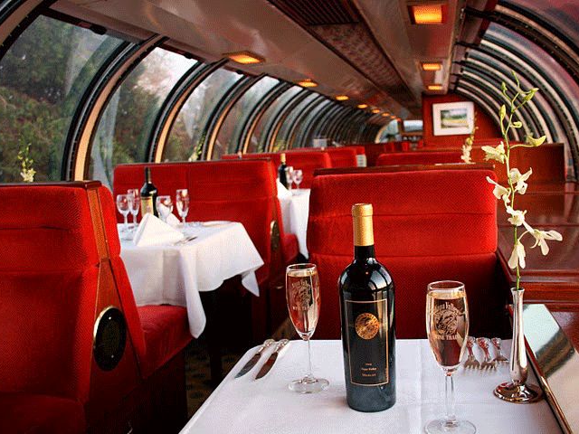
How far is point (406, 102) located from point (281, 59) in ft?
47.6

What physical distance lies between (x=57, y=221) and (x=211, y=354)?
5.61 ft

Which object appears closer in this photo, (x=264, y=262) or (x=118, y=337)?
(x=118, y=337)

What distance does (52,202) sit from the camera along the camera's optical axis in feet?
7.57

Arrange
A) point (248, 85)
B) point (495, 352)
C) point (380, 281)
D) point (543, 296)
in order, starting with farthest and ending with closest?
1. point (248, 85)
2. point (543, 296)
3. point (495, 352)
4. point (380, 281)

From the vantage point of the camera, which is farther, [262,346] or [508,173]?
[262,346]

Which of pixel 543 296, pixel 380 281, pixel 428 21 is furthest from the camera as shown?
pixel 428 21

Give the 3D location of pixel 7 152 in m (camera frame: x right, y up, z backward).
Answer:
(-3.08, 0.71, -6.98)

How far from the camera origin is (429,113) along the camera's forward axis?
864 inches

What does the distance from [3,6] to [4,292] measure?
324 centimetres

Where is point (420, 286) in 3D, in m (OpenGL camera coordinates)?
(0.51, -0.27, -2.48)

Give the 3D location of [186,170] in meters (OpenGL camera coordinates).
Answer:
(-0.77, 0.35, -4.80)

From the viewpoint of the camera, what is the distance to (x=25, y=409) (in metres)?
2.12

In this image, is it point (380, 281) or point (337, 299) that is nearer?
point (380, 281)

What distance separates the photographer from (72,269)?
2.31 m

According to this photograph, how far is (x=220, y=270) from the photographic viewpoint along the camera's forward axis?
3771 mm

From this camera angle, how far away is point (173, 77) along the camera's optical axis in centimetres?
1069

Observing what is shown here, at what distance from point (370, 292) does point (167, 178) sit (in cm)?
381

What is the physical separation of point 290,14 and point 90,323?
4.92 metres

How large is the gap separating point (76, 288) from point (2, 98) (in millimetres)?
5399

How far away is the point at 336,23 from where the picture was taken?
7.15 meters

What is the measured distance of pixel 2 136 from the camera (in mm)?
6896

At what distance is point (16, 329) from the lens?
92.5 inches
